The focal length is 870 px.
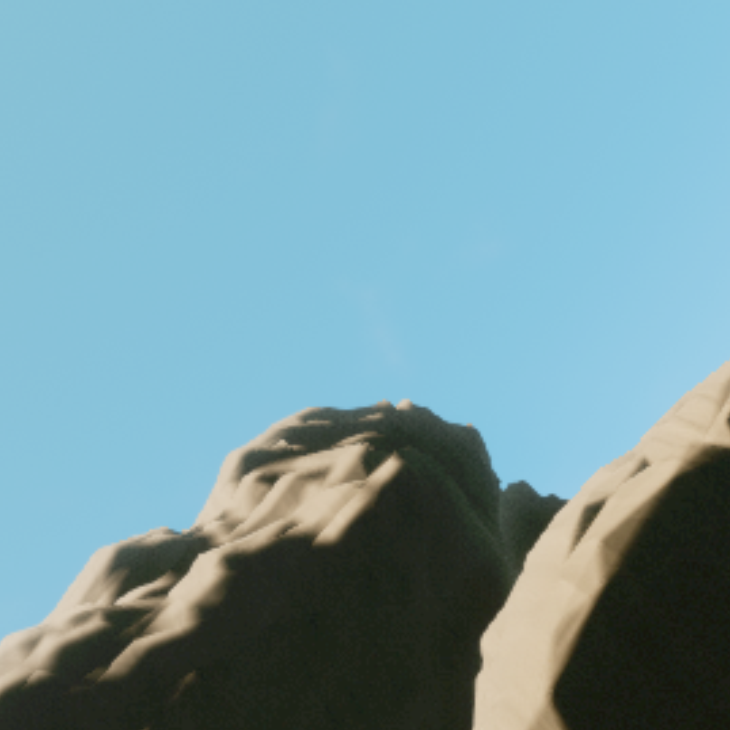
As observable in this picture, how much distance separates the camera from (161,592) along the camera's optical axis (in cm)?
3530

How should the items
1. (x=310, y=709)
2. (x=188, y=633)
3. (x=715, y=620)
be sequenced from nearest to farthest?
(x=715, y=620), (x=310, y=709), (x=188, y=633)

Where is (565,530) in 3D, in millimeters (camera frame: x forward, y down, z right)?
(14926, 2965, 3609)

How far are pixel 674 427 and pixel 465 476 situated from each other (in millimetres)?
30027

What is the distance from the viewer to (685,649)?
11.7 metres

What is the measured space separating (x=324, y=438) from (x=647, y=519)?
33846mm

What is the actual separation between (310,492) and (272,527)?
7.20 feet

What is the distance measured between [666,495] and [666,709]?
12.1 feet

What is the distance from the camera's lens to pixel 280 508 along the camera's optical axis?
36.8 meters

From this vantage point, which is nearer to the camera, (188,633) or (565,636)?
(565,636)

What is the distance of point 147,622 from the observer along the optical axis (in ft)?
104

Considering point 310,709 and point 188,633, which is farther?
point 188,633

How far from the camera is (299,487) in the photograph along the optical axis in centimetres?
3711

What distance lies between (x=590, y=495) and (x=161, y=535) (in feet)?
88.4

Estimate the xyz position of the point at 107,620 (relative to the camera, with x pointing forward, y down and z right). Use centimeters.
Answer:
(3280, 913, -876)

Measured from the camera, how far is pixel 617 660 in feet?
39.5

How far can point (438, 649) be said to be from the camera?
97.8ft

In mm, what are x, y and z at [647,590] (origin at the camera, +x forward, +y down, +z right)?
(12513, 3431, 4288)

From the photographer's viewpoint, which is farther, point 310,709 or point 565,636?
point 310,709

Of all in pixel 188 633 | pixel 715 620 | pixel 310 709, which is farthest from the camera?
pixel 188 633

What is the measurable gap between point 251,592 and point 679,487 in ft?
66.6

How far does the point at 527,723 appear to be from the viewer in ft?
38.8

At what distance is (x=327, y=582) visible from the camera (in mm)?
30882
